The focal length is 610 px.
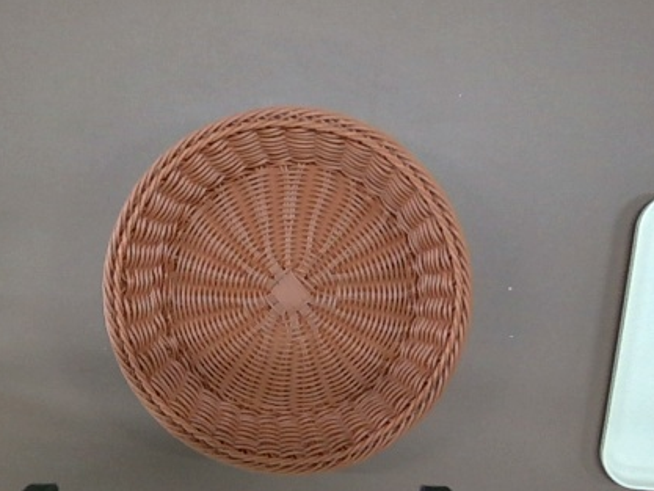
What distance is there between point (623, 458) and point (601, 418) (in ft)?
0.141

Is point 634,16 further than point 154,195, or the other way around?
point 634,16

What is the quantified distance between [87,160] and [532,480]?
1.607 ft

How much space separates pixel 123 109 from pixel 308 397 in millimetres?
296

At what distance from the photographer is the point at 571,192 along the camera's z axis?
0.544 metres

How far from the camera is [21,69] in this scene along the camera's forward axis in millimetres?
519

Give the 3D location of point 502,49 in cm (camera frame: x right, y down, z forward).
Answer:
(14.7, -16.4, 53.8)

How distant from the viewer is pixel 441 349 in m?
0.490

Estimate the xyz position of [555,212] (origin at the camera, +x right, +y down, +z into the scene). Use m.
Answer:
(0.197, -0.027, 0.544)

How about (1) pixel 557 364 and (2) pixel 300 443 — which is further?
(1) pixel 557 364

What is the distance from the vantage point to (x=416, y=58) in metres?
0.535

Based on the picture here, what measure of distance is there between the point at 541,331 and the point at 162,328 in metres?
0.333

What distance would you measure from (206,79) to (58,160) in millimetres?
146

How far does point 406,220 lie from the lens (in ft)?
1.683

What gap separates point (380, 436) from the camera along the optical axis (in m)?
0.486

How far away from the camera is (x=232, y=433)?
0.495 meters

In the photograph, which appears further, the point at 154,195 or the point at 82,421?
the point at 82,421

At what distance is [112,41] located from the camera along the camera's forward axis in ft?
1.715

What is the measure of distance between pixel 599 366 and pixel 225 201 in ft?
1.186

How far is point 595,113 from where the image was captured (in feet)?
1.781

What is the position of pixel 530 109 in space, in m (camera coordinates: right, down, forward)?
(0.172, -0.115, 0.541)
